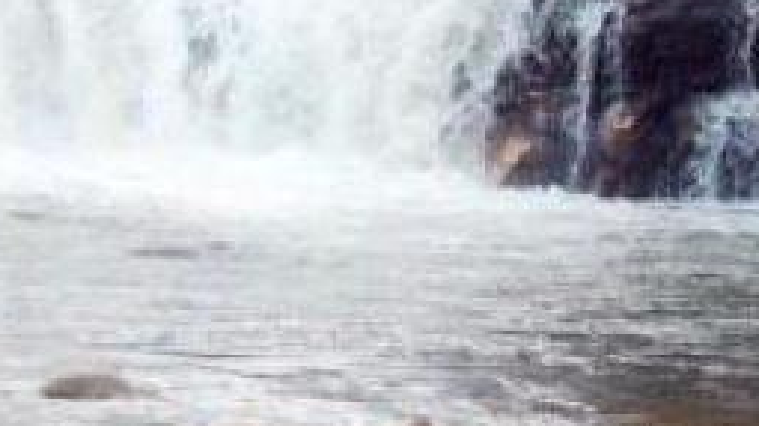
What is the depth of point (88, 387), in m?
9.094
